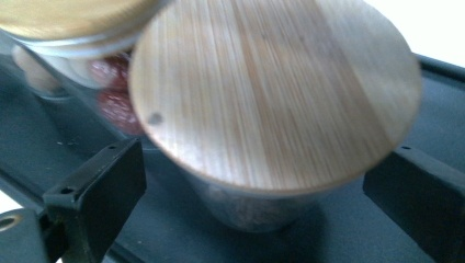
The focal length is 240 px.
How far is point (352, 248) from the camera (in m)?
0.114
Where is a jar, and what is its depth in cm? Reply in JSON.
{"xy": [75, 36], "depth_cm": 6.7}
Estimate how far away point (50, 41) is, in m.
0.068
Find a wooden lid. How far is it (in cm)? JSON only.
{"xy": [276, 81], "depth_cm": 5.3}
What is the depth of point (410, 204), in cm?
7.3
